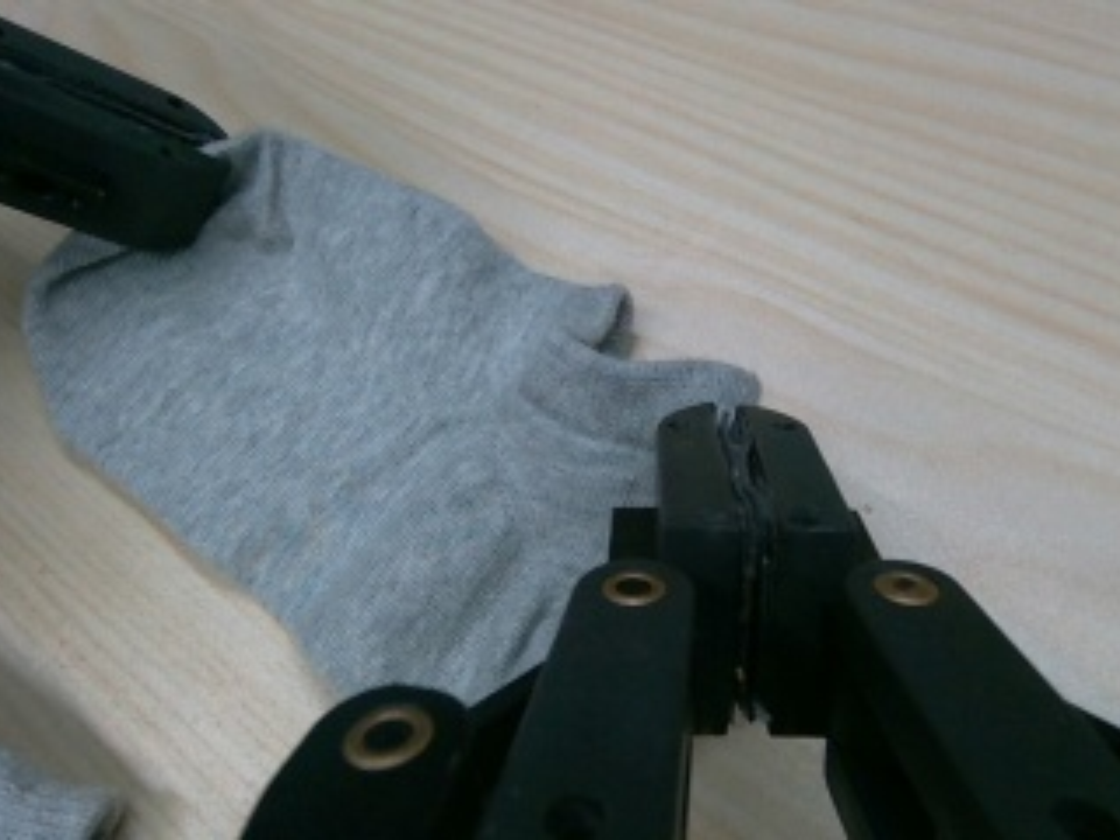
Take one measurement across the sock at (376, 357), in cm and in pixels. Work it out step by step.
Real span ≈ 7.6 cm
Edge pixels: (211, 562), (478, 233)
Apparent span = √((478 - 211)² + (562 - 233)²) = 424 px
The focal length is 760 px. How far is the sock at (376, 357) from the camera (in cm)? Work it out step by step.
Distance = focal length · real span / apparent span = 760 · 7.6 / 424 = 13.6 cm
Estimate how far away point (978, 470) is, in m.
0.130
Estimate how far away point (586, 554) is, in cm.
10.9
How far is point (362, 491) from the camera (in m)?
0.122
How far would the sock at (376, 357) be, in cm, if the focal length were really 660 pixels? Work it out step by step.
Distance = focal length · real span / apparent span = 660 · 7.6 / 424 = 11.8 cm
